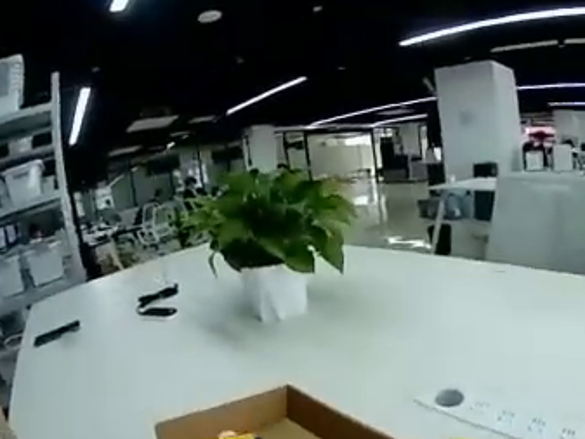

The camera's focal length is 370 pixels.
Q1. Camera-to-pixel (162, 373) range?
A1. 60.7 centimetres.

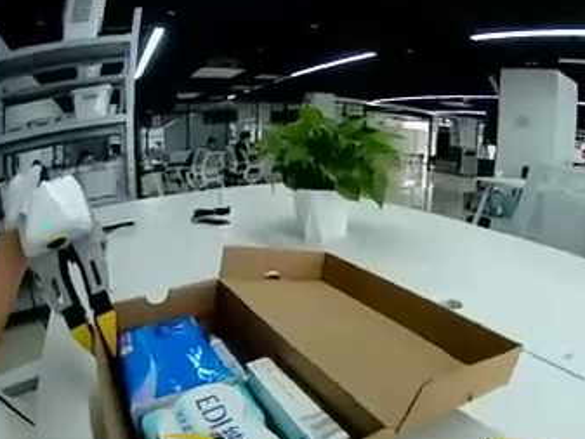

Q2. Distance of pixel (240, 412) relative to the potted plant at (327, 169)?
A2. 65.7 centimetres.

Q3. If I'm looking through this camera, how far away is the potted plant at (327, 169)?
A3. 83.4 centimetres.

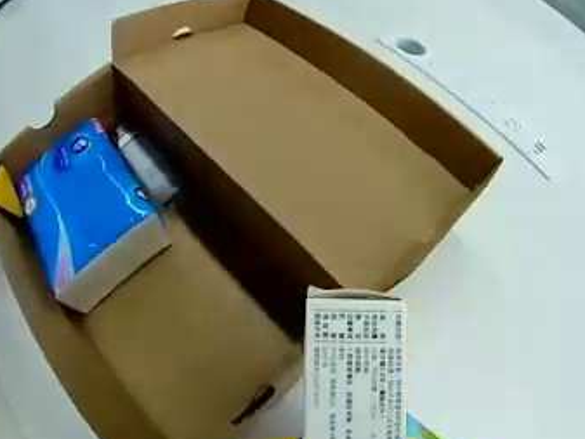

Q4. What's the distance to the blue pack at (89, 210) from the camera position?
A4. 24.6 centimetres.

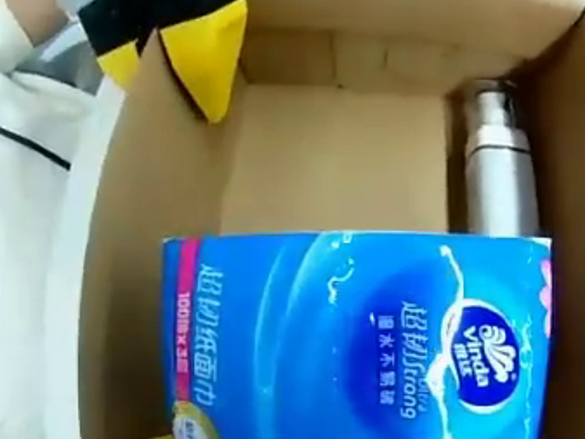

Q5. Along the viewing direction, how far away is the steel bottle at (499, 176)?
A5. 13.9 centimetres.

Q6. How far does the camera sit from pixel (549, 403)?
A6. 10.0 centimetres.

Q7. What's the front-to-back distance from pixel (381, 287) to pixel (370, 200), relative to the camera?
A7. 10.6 centimetres.

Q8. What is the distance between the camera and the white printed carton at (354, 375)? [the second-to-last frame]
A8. 8.8 centimetres.

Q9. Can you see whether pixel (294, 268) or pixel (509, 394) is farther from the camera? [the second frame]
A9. Pixel (294, 268).

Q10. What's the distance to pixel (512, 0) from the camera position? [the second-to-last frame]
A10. 59.6 centimetres.

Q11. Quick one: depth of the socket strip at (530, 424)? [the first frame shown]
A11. 31.3 centimetres.

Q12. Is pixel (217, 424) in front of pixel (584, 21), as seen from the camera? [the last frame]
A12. Yes.

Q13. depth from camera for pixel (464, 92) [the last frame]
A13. 17.3 centimetres.

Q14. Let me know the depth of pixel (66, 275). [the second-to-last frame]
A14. 22.3 centimetres.

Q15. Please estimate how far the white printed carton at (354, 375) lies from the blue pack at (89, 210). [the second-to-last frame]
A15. 23.7 centimetres.

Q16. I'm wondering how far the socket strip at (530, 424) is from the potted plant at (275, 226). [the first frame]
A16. 55.4 centimetres.

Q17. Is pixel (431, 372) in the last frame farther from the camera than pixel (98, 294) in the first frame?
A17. No.

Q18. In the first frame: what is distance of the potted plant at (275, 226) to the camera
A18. 71.4 centimetres.

